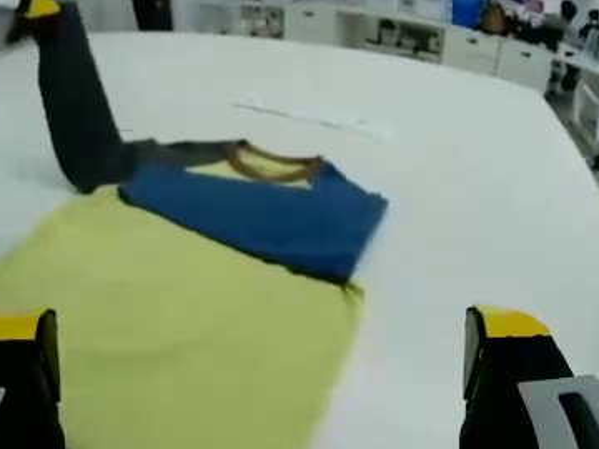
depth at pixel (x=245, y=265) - 34 centimeters
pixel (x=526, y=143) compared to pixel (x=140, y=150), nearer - pixel (x=140, y=150)
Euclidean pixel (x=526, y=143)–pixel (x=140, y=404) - 73 centimeters
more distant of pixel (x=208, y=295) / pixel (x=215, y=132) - pixel (x=215, y=132)
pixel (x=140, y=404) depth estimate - 22 centimeters
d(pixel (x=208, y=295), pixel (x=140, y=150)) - 29 centimeters
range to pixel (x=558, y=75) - 317 centimeters
